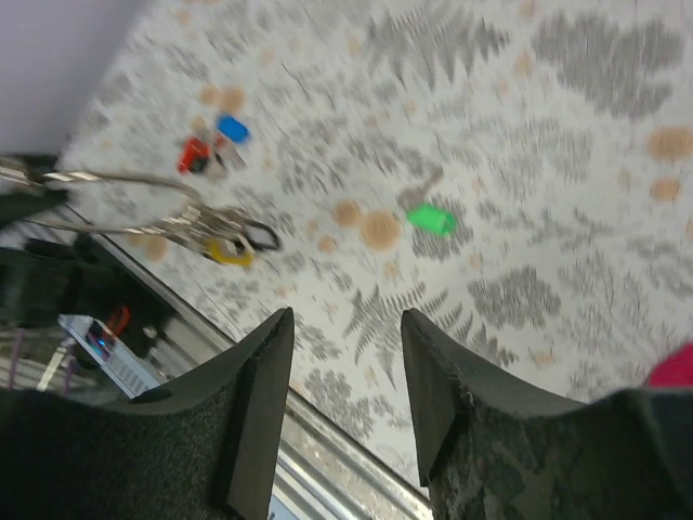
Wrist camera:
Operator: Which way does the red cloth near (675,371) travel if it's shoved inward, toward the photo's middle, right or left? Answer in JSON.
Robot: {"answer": "left"}
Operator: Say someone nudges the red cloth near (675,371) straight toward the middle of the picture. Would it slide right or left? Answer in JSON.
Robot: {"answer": "left"}
